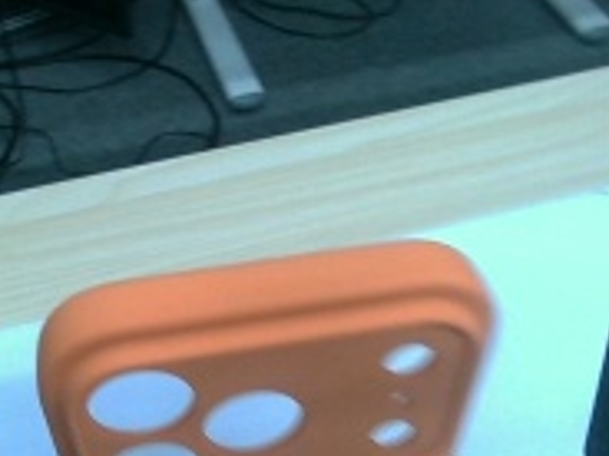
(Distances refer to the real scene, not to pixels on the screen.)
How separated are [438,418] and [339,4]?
1.64 meters

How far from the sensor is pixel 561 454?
26.2cm

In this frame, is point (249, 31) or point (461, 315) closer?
point (461, 315)

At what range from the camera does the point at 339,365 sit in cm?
11.4

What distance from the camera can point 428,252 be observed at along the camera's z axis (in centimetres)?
11.5

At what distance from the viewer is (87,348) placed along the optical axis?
10.0 centimetres

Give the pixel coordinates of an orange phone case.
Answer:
(263, 451)

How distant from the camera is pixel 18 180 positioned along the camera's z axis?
1.27 meters

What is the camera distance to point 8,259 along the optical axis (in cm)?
32.4

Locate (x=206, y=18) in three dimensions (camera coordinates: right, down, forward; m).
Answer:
(-0.214, -0.449, 1.567)

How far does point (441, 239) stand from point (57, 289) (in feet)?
0.56

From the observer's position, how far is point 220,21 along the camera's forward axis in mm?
1565

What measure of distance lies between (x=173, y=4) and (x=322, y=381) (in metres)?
1.66

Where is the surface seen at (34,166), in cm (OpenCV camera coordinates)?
(-50.5, -11.8, 129.9)

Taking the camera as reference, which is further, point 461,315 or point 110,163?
point 110,163

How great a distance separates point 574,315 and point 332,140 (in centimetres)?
15.0

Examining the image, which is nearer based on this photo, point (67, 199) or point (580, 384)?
point (580, 384)

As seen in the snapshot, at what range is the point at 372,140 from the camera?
393mm
